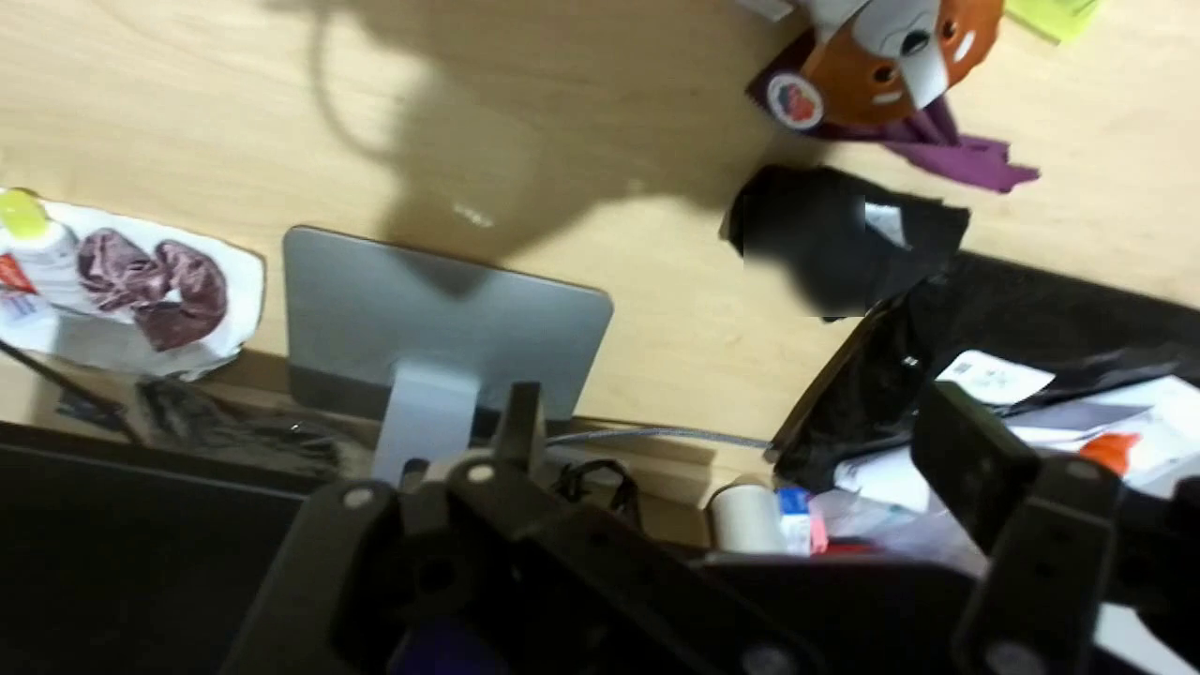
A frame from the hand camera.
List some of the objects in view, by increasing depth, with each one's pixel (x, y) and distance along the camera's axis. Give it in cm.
purple cloth: [930, 140], 42.2 cm
white glue bottle: [43, 248], 48.7 cm
purple cloth: [176, 296], 51.6 cm
black plastic bag: [1094, 338], 52.3 cm
gray metal monitor stand: [420, 343], 56.2 cm
white cylindrical container: [745, 517], 68.6 cm
clear plastic bag: [935, 535], 71.0 cm

